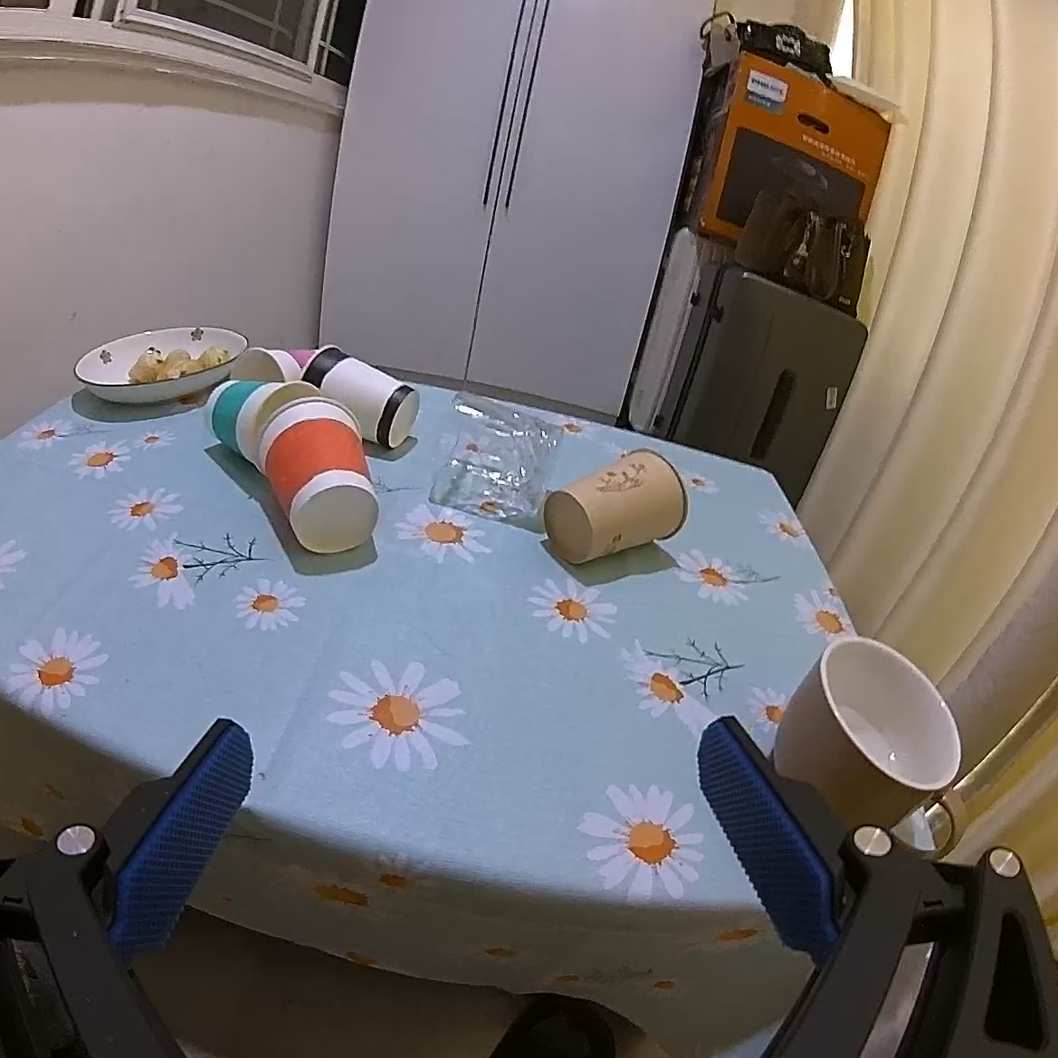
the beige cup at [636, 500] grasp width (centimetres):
5.6
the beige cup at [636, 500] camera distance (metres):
0.355
